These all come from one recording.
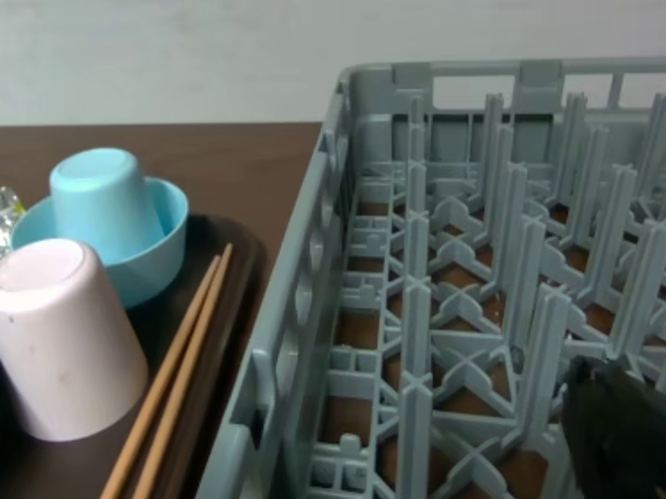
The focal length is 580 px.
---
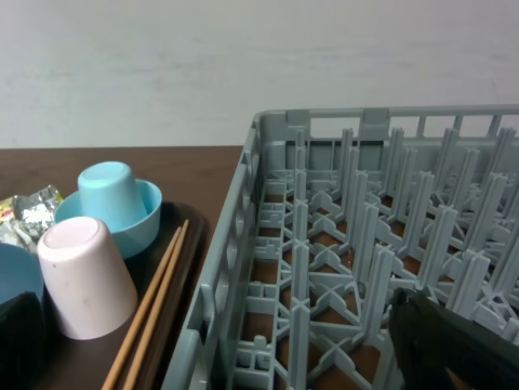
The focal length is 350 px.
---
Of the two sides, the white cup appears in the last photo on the left.
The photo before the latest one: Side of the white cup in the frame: left.
